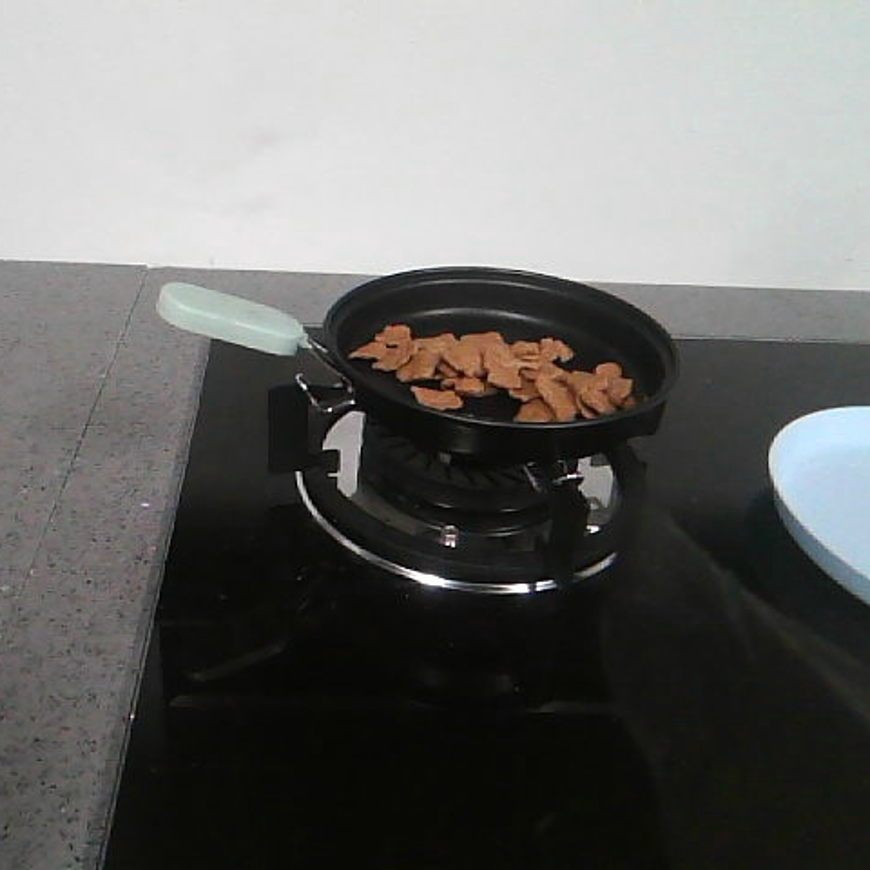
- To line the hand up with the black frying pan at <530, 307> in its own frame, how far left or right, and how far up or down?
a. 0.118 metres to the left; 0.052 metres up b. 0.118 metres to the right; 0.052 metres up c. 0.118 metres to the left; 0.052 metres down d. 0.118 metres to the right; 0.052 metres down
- d
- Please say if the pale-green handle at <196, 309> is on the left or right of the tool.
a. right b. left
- b
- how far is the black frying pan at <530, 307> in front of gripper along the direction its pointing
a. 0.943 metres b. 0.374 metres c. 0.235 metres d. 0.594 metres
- b
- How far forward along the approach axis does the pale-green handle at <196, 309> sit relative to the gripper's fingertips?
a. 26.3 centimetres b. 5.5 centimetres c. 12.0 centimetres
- a
